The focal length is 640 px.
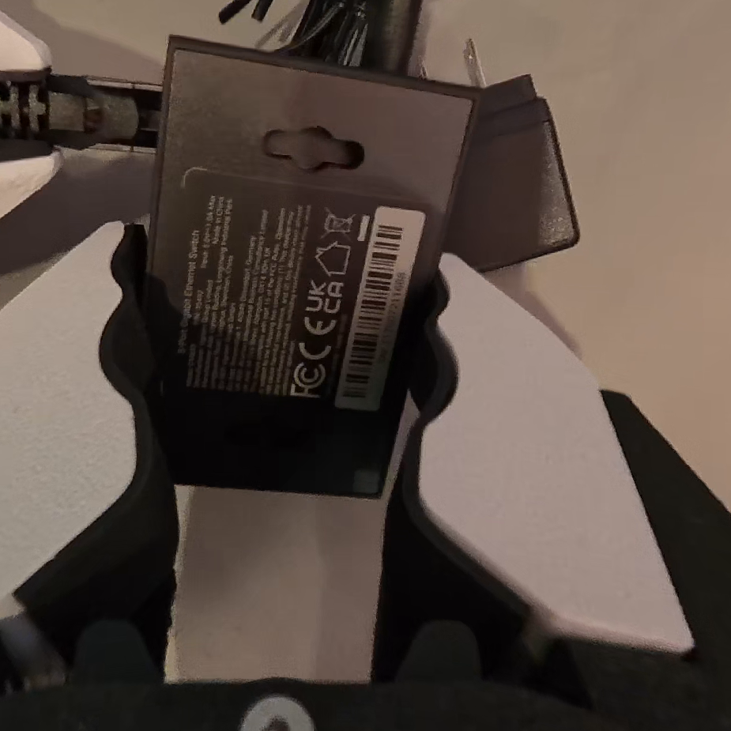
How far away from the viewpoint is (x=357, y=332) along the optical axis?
116 mm

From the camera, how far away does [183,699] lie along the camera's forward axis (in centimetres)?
5.3

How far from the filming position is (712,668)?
0.215 ft

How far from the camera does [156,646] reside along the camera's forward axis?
7.61 inches

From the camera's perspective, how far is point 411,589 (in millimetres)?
78

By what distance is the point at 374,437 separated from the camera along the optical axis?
12.3 centimetres

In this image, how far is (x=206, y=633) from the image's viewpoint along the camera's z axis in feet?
0.634

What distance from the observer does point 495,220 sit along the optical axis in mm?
147
